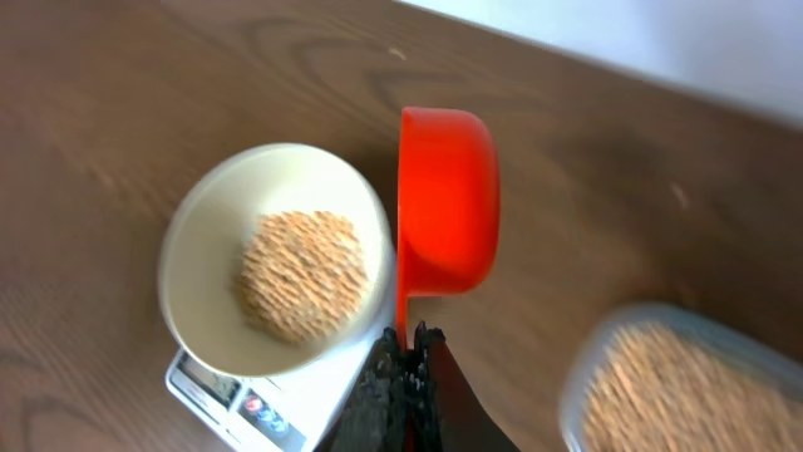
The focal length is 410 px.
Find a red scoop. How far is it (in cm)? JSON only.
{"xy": [447, 200], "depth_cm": 10.1}
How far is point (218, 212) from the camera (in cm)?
32.7
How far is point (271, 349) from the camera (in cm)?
30.9
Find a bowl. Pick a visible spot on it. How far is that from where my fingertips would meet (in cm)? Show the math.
Where the fingertips would meet: pixel (397, 373), depth: about 9.5 cm
Bowl: pixel (271, 256), depth: about 34.3 cm
Ahead = object depth - fingertip depth = 34.3 - 9.5 = 24.8 cm
Right of the fingertips: about -10.6 cm
Down from the fingertips: about -0.7 cm
Straight-line distance = sqrt(ahead^2 + right^2 + down^2) = sqrt(24.8^2 + (-10.6)^2 + (-0.7)^2) = 27.0 cm
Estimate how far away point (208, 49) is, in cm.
50.3
